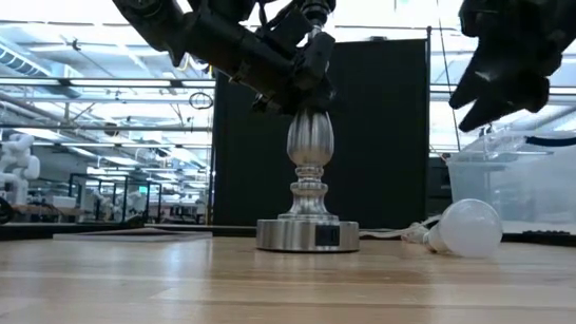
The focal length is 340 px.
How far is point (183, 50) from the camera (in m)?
0.362
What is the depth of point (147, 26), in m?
0.367
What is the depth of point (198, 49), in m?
0.371
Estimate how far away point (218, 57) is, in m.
0.377
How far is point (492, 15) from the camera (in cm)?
34.6
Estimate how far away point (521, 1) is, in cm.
25.6
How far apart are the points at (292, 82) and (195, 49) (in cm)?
11.3
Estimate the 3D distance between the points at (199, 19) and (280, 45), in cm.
8.9
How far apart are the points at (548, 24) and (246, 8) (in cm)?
29.9
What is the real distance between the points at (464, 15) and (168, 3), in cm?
31.4
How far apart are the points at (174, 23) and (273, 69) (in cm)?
12.0
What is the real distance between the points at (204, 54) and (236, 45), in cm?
3.7
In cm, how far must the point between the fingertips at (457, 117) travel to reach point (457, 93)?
3.6
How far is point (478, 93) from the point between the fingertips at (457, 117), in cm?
4.2
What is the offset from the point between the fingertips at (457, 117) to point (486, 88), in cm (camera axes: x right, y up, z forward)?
0.9, 1.8, -4.3
